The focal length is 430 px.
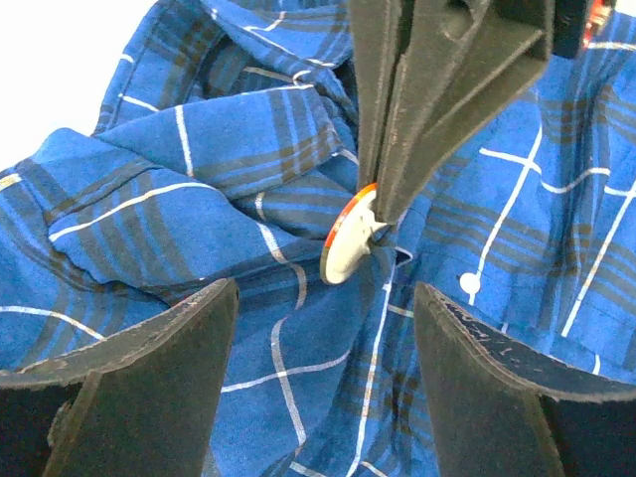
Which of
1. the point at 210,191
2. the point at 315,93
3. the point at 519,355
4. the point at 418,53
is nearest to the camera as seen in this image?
the point at 519,355

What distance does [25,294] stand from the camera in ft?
0.721

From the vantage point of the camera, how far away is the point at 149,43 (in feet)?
0.848

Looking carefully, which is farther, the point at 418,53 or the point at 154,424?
the point at 418,53

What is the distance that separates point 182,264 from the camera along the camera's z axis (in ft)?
0.602

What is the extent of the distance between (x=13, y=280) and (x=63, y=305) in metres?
0.025

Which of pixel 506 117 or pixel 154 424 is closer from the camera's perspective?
pixel 154 424

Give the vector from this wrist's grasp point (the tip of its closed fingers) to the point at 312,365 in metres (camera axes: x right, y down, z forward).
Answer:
(-0.004, 0.035, 0.030)

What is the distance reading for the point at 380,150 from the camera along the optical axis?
14.3cm

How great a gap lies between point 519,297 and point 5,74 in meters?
0.383

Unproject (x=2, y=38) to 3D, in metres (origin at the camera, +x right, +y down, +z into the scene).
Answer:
(-0.229, -0.146, 0.323)

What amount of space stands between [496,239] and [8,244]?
0.869 feet

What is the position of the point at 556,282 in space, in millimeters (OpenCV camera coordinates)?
(139, 26, 241)

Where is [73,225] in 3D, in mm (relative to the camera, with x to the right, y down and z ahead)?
(-102, -6, 185)

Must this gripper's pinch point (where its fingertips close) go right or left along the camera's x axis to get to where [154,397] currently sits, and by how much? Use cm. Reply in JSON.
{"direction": "left", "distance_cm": 3.5}

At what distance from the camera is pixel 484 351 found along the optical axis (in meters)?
0.084

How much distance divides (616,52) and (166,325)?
326mm

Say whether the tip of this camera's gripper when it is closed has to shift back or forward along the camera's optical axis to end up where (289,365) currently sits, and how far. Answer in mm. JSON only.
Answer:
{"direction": "forward", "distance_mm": 30}

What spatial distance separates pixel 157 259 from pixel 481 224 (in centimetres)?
19.6

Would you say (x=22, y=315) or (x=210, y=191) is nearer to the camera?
(x=210, y=191)

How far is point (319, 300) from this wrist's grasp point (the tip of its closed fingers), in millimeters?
38

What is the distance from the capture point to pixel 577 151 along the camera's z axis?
0.278 meters

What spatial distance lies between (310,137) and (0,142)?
238 mm

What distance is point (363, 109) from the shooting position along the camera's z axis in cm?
13.6

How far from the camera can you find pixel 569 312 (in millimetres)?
256

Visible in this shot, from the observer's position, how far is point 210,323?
120 mm

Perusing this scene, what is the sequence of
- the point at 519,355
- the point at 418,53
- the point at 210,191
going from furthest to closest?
the point at 210,191
the point at 418,53
the point at 519,355
